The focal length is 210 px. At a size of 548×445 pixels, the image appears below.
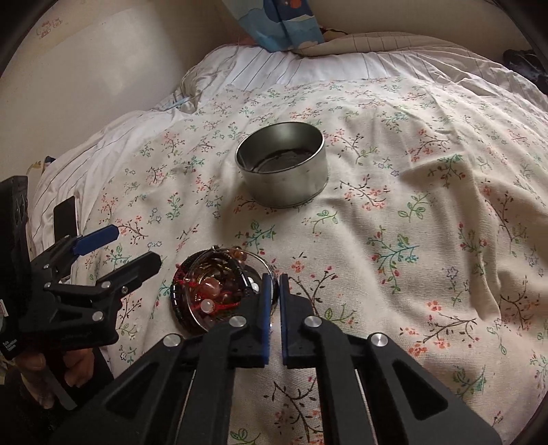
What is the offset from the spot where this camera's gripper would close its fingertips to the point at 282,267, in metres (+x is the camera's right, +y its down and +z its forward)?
(0.005, -0.004, 0.048)

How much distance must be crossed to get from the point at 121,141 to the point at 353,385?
56.8 centimetres

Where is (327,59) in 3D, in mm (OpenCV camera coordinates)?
(189, -622, 562)

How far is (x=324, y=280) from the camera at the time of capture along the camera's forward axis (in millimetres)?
155

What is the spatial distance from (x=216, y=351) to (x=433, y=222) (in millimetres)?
186

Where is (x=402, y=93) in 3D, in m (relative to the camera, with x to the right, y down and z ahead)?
(0.252, -0.270, 0.295)

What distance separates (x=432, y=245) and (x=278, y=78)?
638mm

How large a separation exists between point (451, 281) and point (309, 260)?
0.391ft

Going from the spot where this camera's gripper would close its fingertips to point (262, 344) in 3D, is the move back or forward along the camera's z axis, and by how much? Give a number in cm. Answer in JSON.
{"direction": "back", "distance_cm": 6.4}

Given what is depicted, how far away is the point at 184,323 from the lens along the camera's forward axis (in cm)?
14.4

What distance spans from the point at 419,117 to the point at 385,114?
53mm

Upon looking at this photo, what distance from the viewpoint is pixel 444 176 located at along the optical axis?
15.0 cm

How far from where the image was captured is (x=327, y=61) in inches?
21.43

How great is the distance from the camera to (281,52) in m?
0.636

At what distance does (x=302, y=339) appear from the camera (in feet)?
0.226

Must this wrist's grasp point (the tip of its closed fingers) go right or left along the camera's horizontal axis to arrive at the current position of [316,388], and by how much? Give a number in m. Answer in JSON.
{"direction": "right", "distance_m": 0.024}

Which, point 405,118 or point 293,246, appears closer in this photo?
point 293,246

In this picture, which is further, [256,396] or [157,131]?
[157,131]

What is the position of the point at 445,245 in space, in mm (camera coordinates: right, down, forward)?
(137, 12, 129)

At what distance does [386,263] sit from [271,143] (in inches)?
7.67

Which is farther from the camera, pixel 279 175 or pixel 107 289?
pixel 279 175

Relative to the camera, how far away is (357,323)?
12.5 cm

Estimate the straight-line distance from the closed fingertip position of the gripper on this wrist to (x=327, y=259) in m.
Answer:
0.056

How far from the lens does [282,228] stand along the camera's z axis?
0.206 metres

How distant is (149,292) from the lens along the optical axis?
200 mm

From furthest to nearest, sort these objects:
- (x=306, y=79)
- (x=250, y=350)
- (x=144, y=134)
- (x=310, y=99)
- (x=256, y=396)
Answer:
(x=306, y=79) → (x=144, y=134) → (x=310, y=99) → (x=256, y=396) → (x=250, y=350)

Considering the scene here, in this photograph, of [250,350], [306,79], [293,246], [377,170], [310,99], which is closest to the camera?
[250,350]
